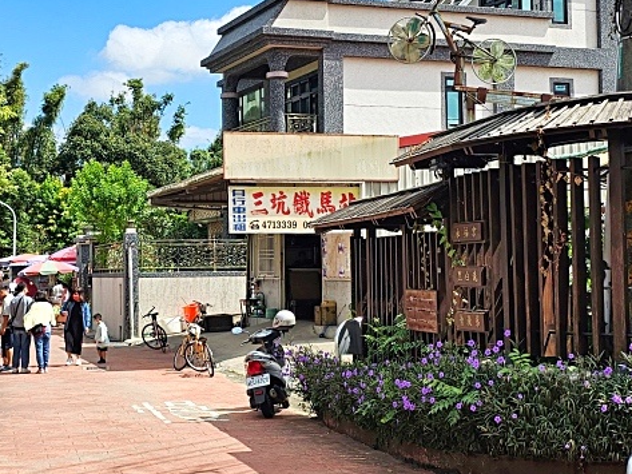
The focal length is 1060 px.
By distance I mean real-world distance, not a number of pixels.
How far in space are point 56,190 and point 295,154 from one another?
88.8 ft

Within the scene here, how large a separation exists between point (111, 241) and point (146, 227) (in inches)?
95.6

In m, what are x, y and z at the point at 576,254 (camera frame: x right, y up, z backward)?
(2.38, -0.16, -9.96)

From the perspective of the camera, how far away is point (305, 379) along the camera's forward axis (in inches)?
540

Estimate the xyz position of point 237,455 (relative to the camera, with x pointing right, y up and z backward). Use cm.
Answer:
(-84, -231, -1122)

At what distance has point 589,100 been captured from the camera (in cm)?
984

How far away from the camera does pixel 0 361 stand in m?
22.8

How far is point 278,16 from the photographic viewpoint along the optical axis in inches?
1142

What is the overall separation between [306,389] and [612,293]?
5.15 m

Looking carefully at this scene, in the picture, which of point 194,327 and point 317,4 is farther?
point 317,4

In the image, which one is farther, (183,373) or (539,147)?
(183,373)

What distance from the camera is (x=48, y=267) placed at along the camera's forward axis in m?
32.3

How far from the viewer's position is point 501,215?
1052cm

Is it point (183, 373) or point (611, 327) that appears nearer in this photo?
point (611, 327)

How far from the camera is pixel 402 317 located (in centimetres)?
1251

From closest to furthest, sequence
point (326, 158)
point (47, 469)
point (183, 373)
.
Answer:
1. point (47, 469)
2. point (183, 373)
3. point (326, 158)

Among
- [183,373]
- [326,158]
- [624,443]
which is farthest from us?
[326,158]

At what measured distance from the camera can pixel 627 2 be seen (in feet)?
34.4

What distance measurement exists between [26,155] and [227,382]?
37.6 meters

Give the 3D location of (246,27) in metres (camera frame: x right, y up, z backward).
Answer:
(-2.04, 6.11, -30.88)

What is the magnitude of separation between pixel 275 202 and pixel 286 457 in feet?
46.2

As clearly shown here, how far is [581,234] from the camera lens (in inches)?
390

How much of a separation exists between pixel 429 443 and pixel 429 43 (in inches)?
239
